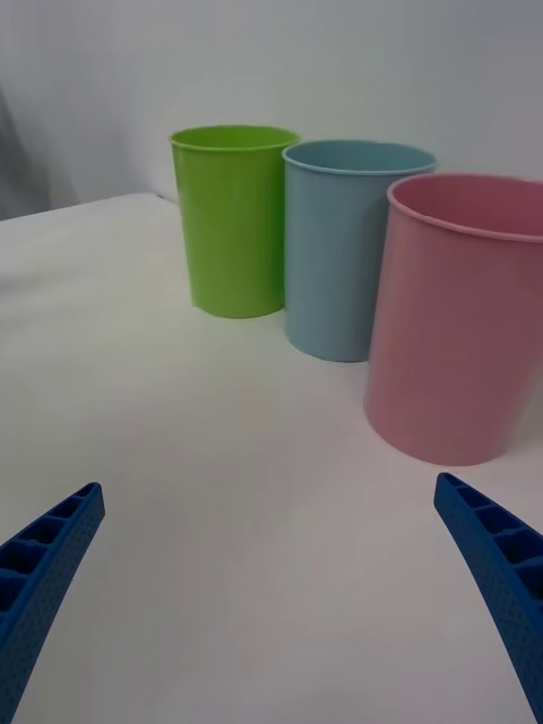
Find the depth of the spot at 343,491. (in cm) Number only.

39.0

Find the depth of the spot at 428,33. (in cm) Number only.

48.2

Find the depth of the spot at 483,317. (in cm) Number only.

31.8

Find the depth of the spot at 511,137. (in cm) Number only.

46.1

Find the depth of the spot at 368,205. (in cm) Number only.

42.3

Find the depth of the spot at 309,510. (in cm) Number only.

37.4

